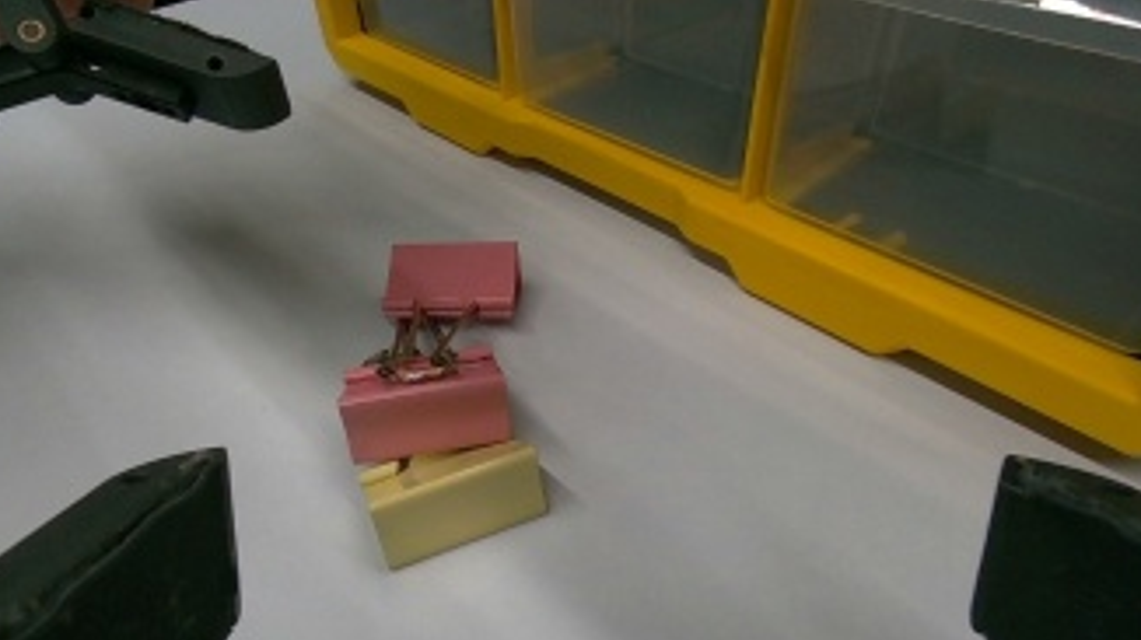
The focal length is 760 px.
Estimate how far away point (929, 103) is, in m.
0.189
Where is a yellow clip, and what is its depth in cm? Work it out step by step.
Pixel: (456, 501)
Edge pixels: (371, 522), (540, 466)
Apparent span = √((540 − 371)² + (522 − 466)²) = 178 px
Physical span ≈ 4.2 cm
Depth = focal length × physical span ÷ apparent span = 760 × 4.2 ÷ 178 = 17.9 cm
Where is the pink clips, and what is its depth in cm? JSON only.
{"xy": [425, 372], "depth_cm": 19.5}
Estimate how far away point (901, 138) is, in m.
0.199
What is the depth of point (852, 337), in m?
0.226
